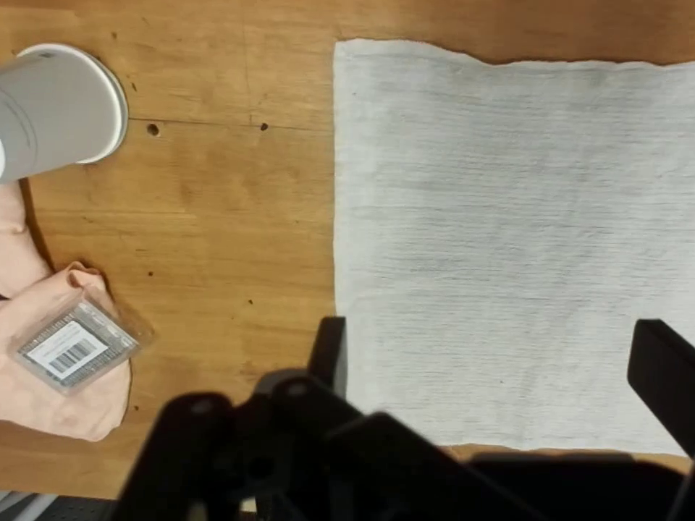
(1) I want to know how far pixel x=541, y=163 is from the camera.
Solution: 0.401m
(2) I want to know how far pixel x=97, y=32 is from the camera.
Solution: 0.408m
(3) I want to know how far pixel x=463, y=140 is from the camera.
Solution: 0.402m
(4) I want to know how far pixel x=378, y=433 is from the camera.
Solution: 0.092m
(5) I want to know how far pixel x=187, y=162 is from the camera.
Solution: 0.445m
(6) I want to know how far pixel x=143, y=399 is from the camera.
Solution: 0.571m
